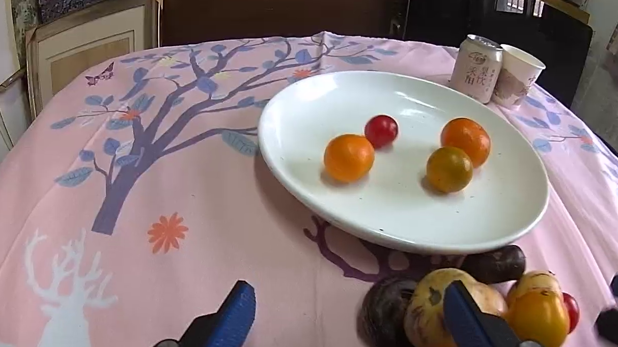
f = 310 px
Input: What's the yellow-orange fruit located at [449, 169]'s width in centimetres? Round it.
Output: 4 centimetres.
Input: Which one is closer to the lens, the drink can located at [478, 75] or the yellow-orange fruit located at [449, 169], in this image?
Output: The yellow-orange fruit.
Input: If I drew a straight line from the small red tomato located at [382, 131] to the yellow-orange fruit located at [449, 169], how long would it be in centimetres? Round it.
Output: 7 centimetres.
